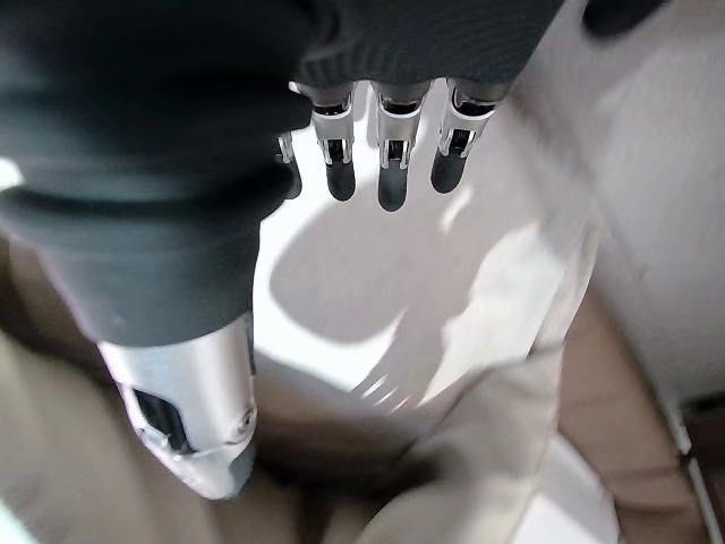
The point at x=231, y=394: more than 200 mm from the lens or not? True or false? false
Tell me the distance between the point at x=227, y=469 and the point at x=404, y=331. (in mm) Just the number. 276
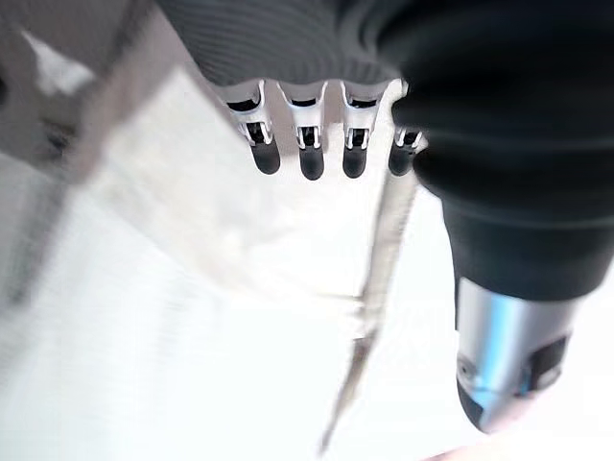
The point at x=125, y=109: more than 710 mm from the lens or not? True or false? false
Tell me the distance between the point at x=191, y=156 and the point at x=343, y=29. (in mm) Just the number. 348
